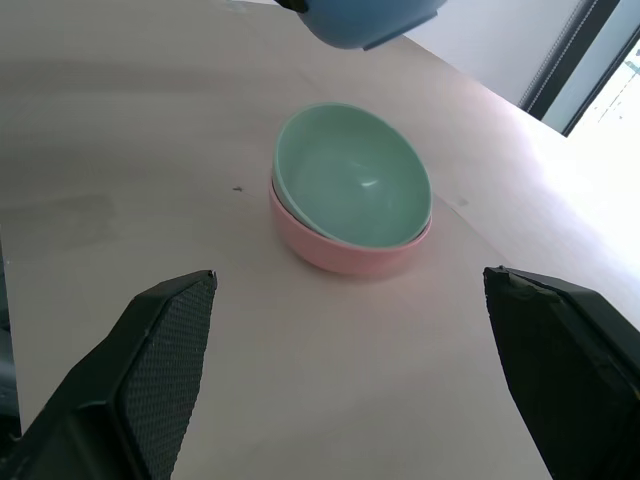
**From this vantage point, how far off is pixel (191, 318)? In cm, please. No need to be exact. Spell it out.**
eight centimetres

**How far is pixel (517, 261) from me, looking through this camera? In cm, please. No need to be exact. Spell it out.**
thirty-nine centimetres

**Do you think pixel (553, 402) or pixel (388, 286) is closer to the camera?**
pixel (553, 402)

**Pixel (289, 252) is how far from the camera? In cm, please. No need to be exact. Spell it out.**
thirty-two centimetres

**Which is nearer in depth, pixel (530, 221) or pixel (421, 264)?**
pixel (421, 264)

